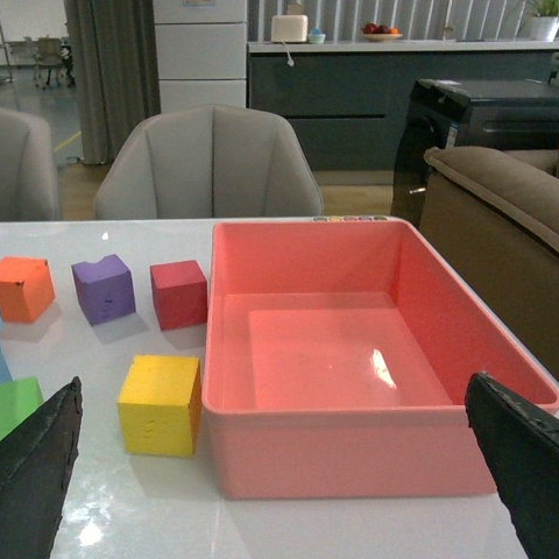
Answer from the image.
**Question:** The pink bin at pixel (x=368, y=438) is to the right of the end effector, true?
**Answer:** Yes.

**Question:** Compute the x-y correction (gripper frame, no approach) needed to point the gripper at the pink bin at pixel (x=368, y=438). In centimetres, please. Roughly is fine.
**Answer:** Right 10 cm, down 18 cm.

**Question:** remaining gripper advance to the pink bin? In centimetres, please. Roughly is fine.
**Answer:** 15 cm.

